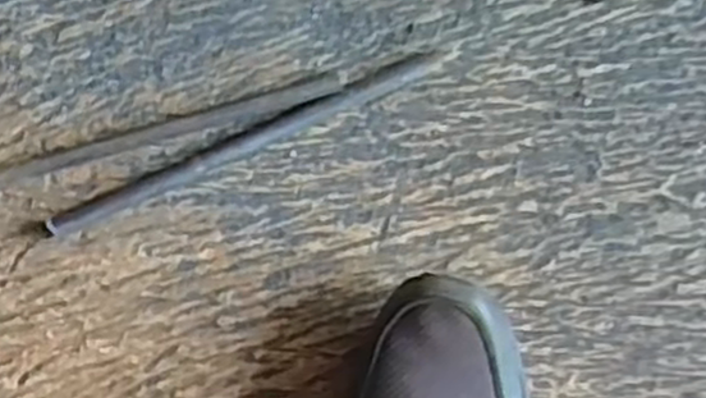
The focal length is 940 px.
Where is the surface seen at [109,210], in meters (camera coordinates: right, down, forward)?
(-0.143, 0.007, 0.538)

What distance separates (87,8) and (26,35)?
1.56 inches

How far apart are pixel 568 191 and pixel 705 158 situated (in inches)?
3.26

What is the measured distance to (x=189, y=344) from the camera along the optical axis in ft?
1.793

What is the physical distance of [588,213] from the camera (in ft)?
1.919

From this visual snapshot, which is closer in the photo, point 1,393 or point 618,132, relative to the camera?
point 1,393

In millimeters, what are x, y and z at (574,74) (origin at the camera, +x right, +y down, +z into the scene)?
(127, -73, 586)

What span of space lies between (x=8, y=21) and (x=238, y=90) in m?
0.142

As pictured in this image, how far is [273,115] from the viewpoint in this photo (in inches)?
21.62

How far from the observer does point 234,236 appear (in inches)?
21.65

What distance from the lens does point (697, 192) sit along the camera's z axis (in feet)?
1.959

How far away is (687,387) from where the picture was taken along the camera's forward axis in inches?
23.34

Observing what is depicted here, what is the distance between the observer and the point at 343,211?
0.562 m

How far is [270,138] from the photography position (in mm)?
551

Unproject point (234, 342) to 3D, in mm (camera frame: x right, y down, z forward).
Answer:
(-70, 85, 551)

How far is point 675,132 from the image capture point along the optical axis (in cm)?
59.4

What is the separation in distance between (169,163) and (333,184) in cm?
9.7

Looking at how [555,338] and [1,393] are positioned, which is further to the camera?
[555,338]

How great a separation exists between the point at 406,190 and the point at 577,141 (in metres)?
0.104

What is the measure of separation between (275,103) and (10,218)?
0.556 ft
